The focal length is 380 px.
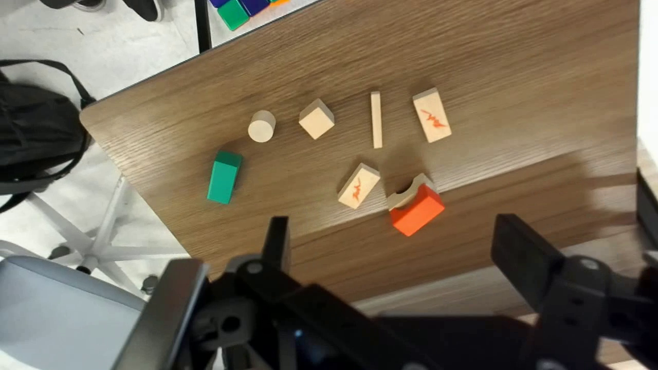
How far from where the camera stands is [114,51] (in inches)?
40.36

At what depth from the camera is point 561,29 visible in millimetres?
391

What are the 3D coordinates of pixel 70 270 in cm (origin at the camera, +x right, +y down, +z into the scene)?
(-62.4, 20.3, 90.9)

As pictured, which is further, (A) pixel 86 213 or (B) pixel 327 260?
(A) pixel 86 213

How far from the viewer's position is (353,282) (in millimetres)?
611

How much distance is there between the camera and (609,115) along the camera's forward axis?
17.46 inches

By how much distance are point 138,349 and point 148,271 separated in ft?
4.97

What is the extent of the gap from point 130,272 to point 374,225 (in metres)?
1.23

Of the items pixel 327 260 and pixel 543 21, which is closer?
pixel 543 21

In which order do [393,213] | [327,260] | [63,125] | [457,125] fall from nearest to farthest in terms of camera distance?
[457,125], [393,213], [327,260], [63,125]

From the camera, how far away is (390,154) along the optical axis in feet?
1.58

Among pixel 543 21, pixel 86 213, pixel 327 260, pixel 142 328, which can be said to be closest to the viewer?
pixel 142 328

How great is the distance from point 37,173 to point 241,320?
123.3 cm

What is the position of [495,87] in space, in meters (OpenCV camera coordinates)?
(0.187, -0.113, 0.428)

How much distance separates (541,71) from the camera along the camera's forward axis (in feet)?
1.37

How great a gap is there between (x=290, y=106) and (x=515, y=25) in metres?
0.26

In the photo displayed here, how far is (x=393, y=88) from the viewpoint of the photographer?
1.415 ft

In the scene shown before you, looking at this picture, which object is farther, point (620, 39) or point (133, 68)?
point (133, 68)

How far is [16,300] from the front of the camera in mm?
886

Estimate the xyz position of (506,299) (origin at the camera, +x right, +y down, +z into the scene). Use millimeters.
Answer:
(293, 188, 628)

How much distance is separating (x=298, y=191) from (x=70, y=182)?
1.06 m

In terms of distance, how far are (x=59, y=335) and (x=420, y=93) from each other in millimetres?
1059

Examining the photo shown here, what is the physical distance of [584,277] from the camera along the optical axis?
10.1 centimetres
